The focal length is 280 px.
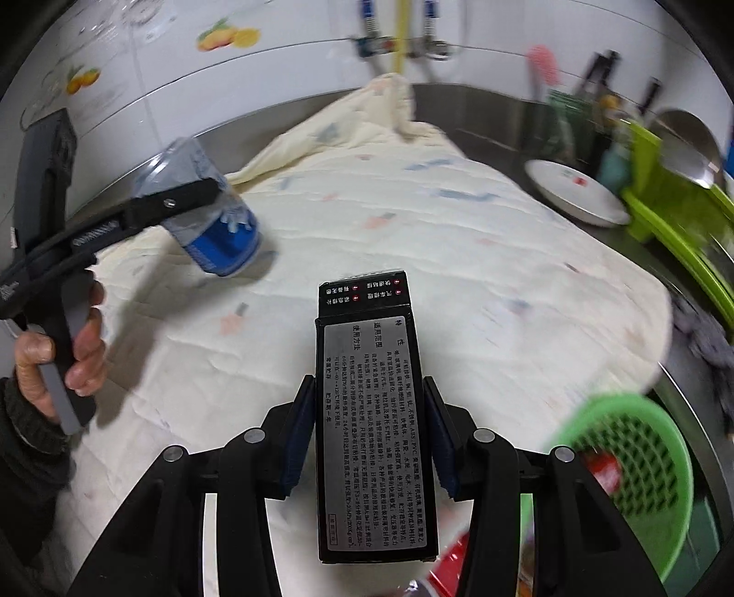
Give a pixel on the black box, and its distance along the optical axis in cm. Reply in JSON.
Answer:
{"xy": [374, 436], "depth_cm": 9.6}

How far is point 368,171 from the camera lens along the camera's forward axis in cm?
38.1

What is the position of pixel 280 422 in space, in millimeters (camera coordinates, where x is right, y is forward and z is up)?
(-28, 86, -37)

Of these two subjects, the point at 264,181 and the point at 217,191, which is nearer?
the point at 217,191

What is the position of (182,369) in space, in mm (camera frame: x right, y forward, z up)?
(-153, 197, -48)

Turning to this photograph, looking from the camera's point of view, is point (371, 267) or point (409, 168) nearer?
point (371, 267)

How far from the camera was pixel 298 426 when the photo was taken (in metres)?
0.087

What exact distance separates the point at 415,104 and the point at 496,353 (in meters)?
0.556

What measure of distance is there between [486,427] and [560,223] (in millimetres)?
279

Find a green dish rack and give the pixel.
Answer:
(665, 198)

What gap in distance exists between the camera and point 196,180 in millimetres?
145

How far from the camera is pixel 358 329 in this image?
0.400ft

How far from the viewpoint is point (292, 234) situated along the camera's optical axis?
0.292 metres

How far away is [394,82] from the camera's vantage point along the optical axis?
0.357m

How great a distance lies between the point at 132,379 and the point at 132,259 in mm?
225

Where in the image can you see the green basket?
(642, 464)

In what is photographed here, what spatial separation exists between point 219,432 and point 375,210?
27.0 cm

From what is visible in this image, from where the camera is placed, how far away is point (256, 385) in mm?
188

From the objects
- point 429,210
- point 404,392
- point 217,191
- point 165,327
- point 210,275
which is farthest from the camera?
point 429,210

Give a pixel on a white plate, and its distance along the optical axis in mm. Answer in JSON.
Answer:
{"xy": [574, 193], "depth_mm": 349}

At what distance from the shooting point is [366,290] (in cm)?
13.1
